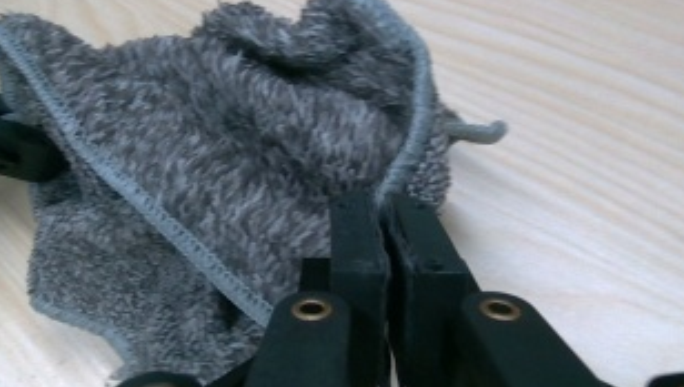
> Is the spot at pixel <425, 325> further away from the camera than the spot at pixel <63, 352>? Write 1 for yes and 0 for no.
0
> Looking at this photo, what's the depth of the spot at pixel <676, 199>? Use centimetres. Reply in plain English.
Somewhere near 18.3 centimetres.
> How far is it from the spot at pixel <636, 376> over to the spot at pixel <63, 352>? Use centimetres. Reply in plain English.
Around 19.2 centimetres.
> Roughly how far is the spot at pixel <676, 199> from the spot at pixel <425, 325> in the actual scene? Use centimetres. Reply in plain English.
My estimate is 15.5 centimetres.
